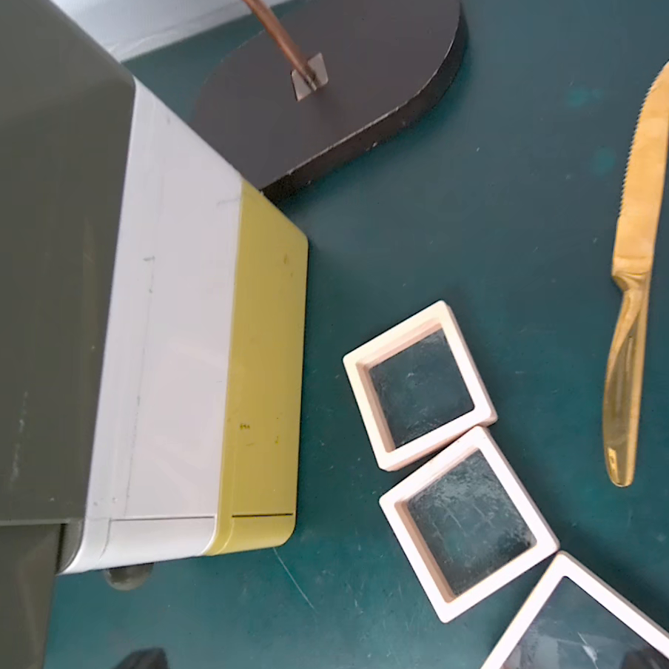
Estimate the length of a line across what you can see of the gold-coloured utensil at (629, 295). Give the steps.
Actual span ≈ 21.3 cm
Endpoints: (611, 479), (652, 82)
Span in pixels = sqrt((652 - 611)^2 + (479 - 82)^2) = 399 px
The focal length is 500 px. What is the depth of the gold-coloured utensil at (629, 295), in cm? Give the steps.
Depth = focal length * actual span / span in pixels = 500 * 21.3 / 399 = 26.7 cm
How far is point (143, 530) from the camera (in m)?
0.207
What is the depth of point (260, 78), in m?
0.377
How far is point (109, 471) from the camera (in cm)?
19.4
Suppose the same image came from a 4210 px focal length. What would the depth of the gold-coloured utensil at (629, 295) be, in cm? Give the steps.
Depth = focal length * actual span / span in pixels = 4210 * 21.3 / 399 = 224.7 cm
